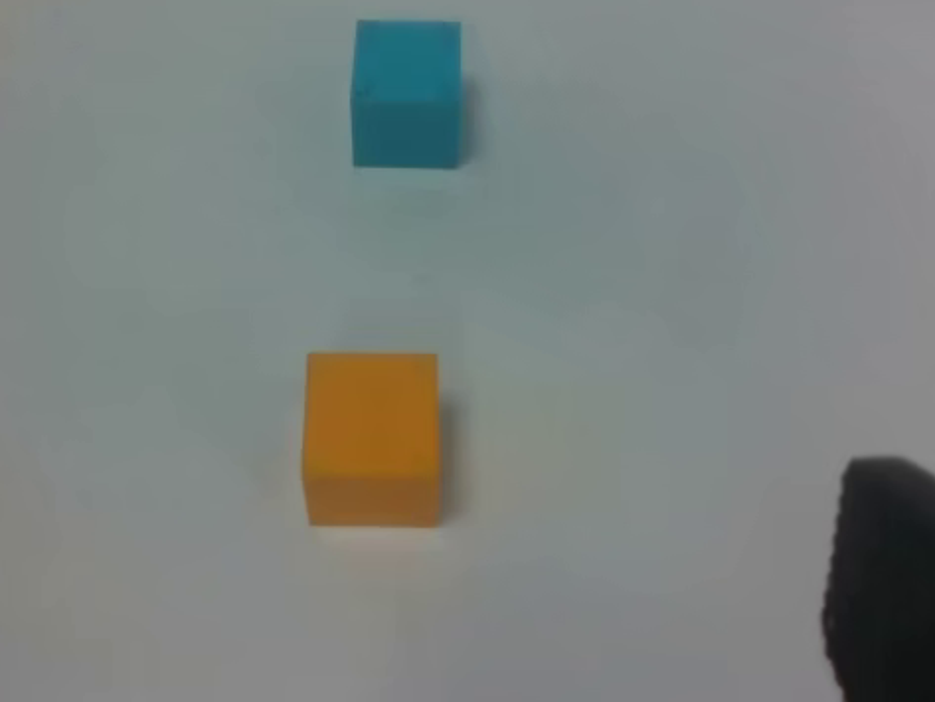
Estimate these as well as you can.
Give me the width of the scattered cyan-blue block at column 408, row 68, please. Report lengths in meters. 0.035 m.
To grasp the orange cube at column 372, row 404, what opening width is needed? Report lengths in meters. 0.036 m.
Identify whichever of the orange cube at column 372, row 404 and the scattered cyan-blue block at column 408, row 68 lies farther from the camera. The scattered cyan-blue block.
